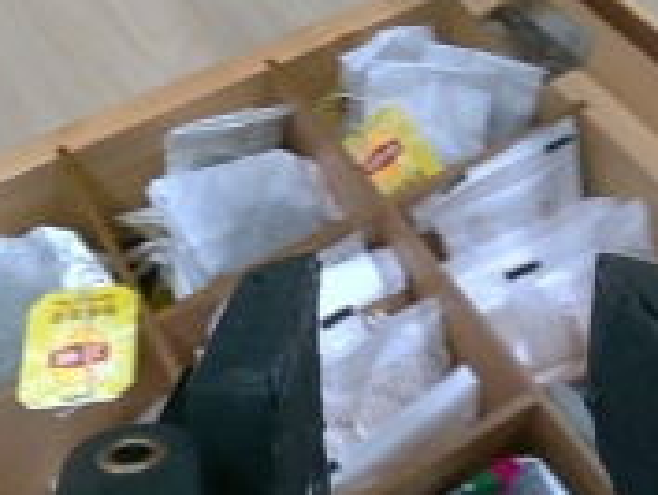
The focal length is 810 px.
Check whether the distance from the camera to the point at (611, 243) is below 50 centimeters.
Answer: Yes.
Give me the range from the camera to the yellow tag at pixel (83, 344).
Answer: ~20.3 centimeters.
What is the distance between the camera and the point at (221, 20)?
Answer: ~39.7 centimeters.
So is the point at (399, 124) further from the camera than 30 centimeters, would you say?
Answer: No.
Compute the norm of the vector from the yellow tag at pixel (83, 344) to the point at (221, 20).
Answer: ~23.5 centimeters.
Quick sanity check: the point at (589, 150) more than 20 centimeters out from the camera?
Answer: Yes.
